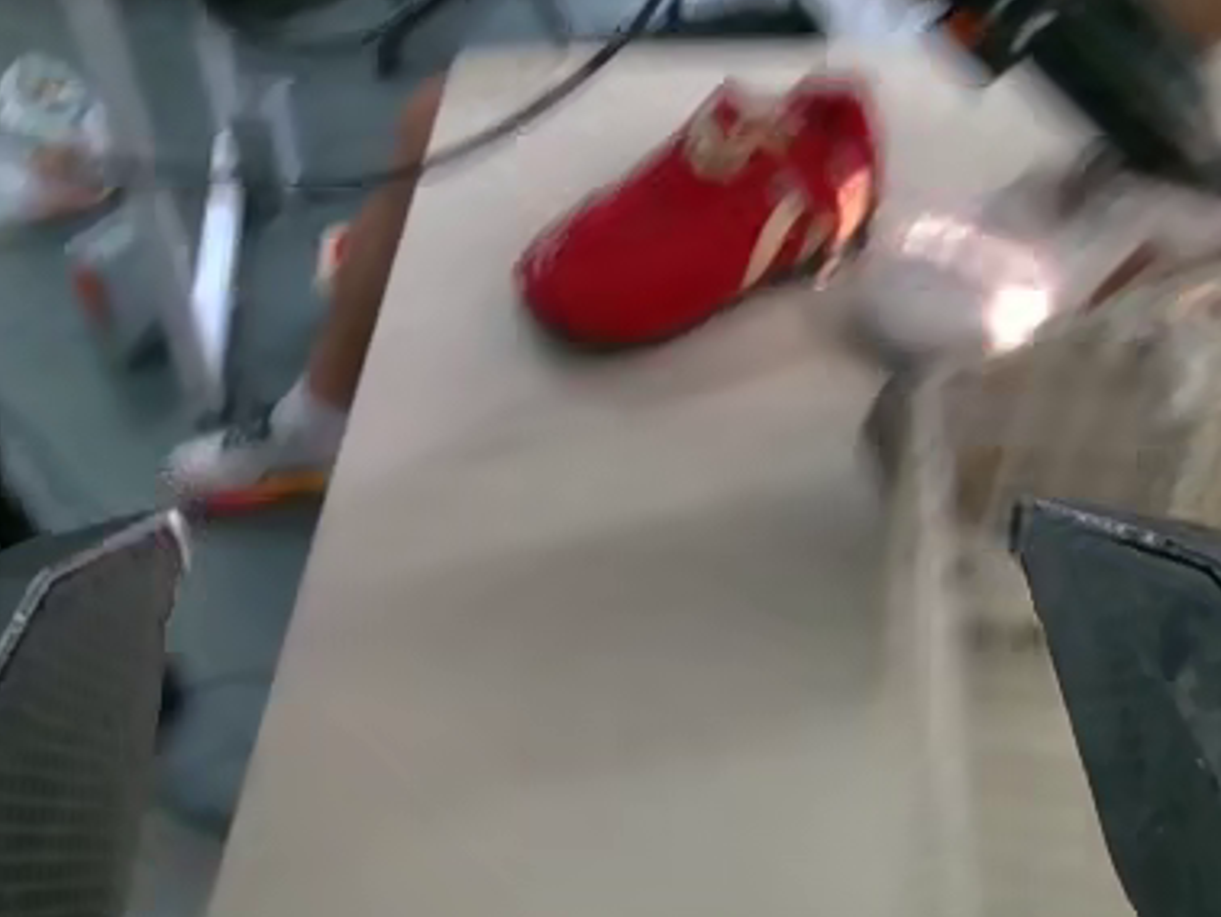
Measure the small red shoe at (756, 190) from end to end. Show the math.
True span: about 14.9 cm
Opposite edges: (569, 344), (864, 102)
Span in pixels = sqrt((864 - 569)^2 + (344 - 102)^2) = 382 px
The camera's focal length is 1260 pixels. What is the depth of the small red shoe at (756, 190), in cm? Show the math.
Distance from the camera = focal length * true span / span in pixels = 1260 * 14.9 / 382 = 49.1 cm
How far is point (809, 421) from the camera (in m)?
0.45
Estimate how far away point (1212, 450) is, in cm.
29.9
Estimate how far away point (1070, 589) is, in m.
0.09
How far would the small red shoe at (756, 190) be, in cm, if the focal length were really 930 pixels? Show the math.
Distance from the camera = focal length * true span / span in pixels = 930 * 14.9 / 382 = 36.3 cm
